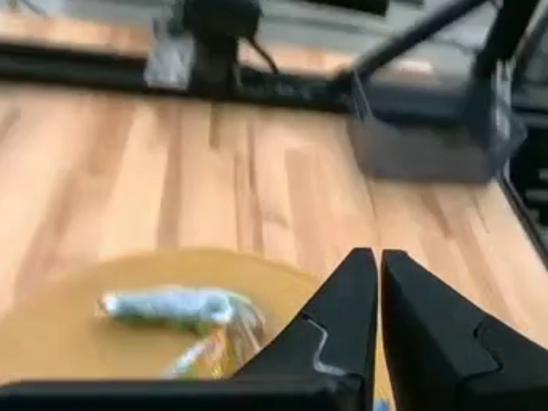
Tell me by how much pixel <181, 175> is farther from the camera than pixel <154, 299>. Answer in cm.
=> 14 cm
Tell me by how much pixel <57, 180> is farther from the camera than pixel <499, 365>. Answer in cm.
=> 46 cm
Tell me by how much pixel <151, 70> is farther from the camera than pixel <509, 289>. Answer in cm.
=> 15 cm
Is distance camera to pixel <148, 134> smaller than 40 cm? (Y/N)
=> N
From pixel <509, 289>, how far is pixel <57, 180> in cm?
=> 46 cm
